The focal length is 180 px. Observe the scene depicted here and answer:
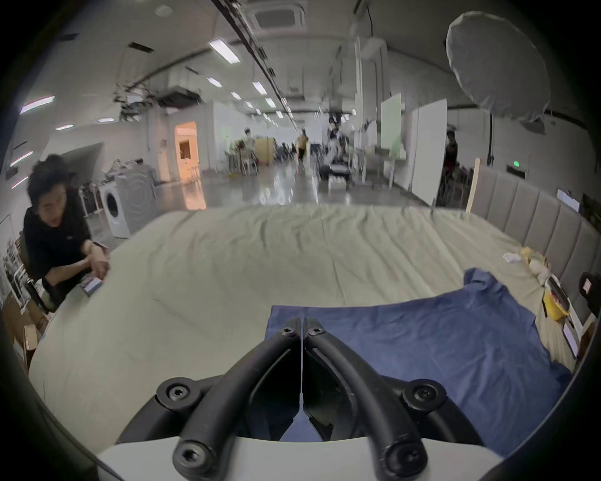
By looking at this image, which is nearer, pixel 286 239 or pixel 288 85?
pixel 286 239

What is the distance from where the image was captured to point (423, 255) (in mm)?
448

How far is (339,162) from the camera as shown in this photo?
3832mm

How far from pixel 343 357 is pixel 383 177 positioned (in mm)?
5379

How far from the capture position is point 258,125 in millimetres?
5946

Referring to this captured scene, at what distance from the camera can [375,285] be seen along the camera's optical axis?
0.36 m

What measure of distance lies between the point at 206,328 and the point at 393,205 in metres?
2.83

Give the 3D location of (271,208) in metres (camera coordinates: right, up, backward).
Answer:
(-0.138, 0.155, -0.816)

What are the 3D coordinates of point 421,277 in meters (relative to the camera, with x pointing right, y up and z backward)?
(0.295, -0.089, -0.368)

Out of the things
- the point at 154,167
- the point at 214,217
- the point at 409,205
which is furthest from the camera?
the point at 154,167

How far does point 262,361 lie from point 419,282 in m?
0.41

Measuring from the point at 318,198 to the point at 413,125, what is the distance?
2.45m

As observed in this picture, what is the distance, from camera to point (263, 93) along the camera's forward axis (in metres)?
5.34

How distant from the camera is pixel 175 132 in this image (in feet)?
16.03

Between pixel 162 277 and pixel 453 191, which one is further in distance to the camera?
pixel 453 191

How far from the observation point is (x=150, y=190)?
171.8 centimetres

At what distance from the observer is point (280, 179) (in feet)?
14.16

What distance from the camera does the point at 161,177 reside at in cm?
508.7

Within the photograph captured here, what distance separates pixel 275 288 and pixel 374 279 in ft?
0.72

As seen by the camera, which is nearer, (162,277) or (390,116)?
(162,277)

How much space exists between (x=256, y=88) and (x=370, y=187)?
6.02 metres

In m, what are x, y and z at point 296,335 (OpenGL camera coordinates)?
(-0.002, -0.051, -0.088)

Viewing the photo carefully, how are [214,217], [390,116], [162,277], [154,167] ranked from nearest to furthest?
1. [162,277]
2. [214,217]
3. [390,116]
4. [154,167]
